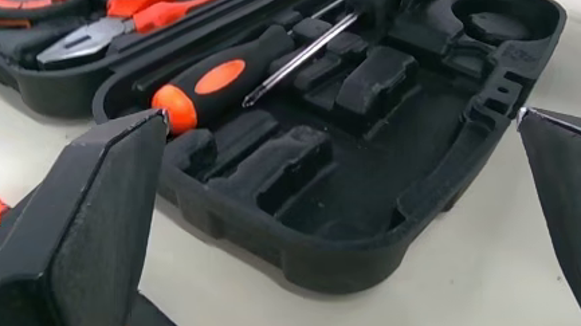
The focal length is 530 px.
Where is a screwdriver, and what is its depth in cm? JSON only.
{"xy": [214, 85], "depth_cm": 23.2}
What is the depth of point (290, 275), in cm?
16.8
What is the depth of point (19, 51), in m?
0.242
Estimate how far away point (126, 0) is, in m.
0.286
